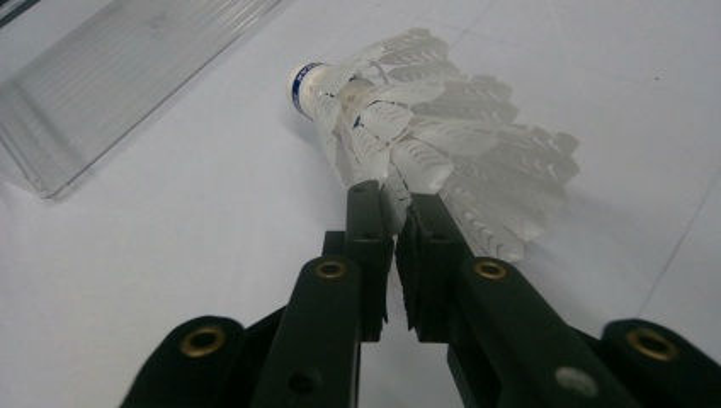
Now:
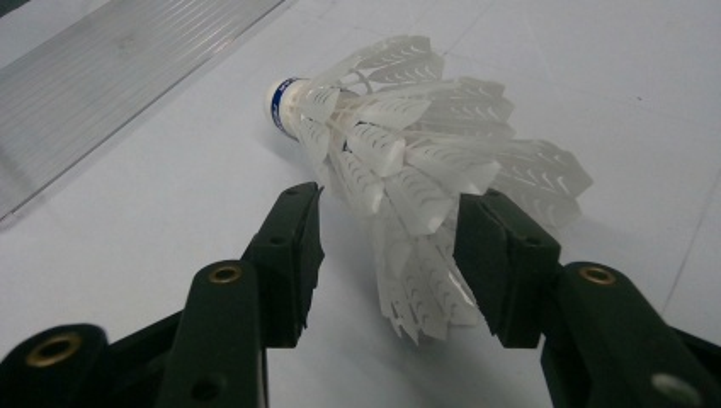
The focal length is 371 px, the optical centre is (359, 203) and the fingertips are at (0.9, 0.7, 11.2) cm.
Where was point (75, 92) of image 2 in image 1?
[115, 72]
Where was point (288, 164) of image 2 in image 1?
[306, 143]
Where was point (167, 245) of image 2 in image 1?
[204, 216]
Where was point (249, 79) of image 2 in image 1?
[274, 58]
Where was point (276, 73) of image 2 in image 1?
[299, 54]
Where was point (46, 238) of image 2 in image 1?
[99, 208]
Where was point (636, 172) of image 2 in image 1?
[643, 154]
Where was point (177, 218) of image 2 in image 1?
[212, 191]
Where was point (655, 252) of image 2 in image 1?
[653, 231]
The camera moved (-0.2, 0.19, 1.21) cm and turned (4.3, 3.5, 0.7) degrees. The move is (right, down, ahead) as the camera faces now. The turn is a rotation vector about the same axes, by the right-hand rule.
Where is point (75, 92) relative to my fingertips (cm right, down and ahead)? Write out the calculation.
In image 1: (115, 72)
Lens distortion: small
Corrected for the turn = (115, 72) rotated by (-4.3, -3.5, -0.7) degrees = (86, 101)
Parallax in x = 86 - 75 = 11 px
Pixels from centre = 86 - 359 = -273 px
Depth = (focal length * move right - pixels from centre * move ahead) / parallax = (371 * (-0.2) - (-273) * 1.21) / 11 = (-74.2 - (-330.33)) / 11 = 256.13 / 11 = 23.3 cm
Right of the camera ≈ -18.1 cm
Down from the camera ≈ -7.1 cm
Offset = (right, down, depth) - fingertips = (-18.1, -7.1, 23.3) - (0.9, 0.7, 11.2) = (-19.0, -7.8, 12.1) cm
Between the fingers? no
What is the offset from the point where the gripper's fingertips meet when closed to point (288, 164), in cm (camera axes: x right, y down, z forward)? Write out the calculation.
In image 1: (306, 143)
Lens distortion: small
Corrected for the turn = (306, 143) rotated by (-4.3, -3.5, -0.7) degrees = (283, 172)
Parallax in y = 172 - 164 = 8 px, too small to triangulate
Depth by eye ≈ 16.7 cm
Right of the camera = (x - centre x) * depth / focal length = (288 - 359) * 16.7 / 371 = -3.2 cm
Down from the camera = (y - centre y) * depth / focal length = (164 - 203) * 16.7 / 371 = -1.8 cm
Offset = (right, down, depth) - fingertips = (-3.2, -1.8, 16.7) - (0.9, 0.7, 11.2) = (-4.1, -2.5, 5.5) cm
Between the fingers? no
